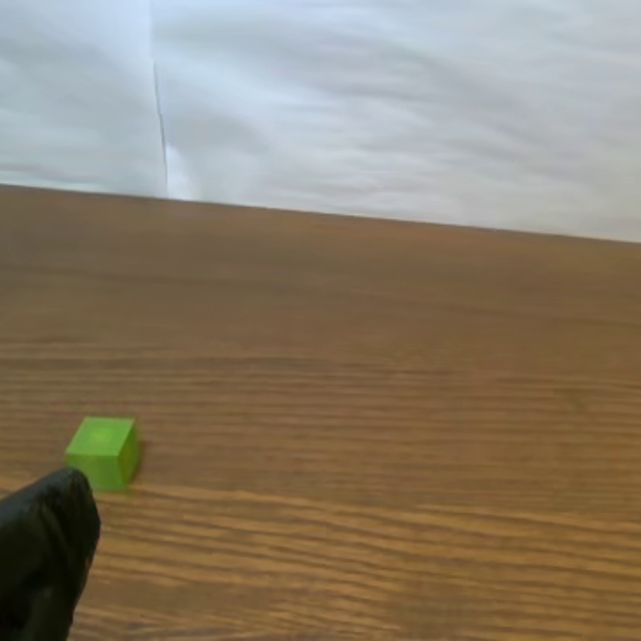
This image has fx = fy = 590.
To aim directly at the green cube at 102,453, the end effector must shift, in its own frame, down.
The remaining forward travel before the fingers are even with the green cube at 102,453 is 15.4 centimetres.
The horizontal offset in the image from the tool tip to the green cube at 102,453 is 14.4 centimetres left.
